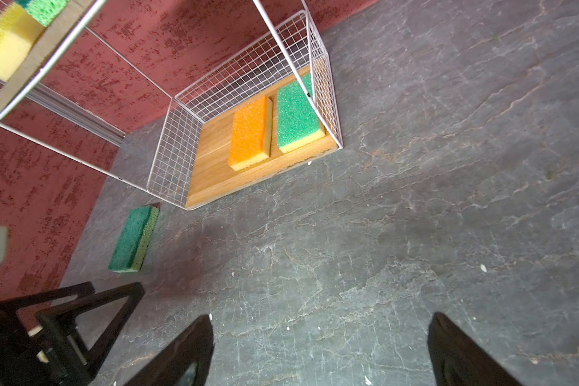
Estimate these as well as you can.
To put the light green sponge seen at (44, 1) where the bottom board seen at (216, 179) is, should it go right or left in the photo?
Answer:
Right.
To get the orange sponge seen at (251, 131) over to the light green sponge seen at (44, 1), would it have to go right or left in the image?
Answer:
Left.
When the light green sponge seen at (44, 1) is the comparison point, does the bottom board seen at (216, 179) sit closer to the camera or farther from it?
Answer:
Farther.
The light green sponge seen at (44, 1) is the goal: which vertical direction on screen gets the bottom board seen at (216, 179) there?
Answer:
Up.
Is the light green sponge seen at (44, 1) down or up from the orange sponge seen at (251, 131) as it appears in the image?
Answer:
Up.
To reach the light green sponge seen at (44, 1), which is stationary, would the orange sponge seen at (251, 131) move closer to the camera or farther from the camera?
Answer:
Closer.
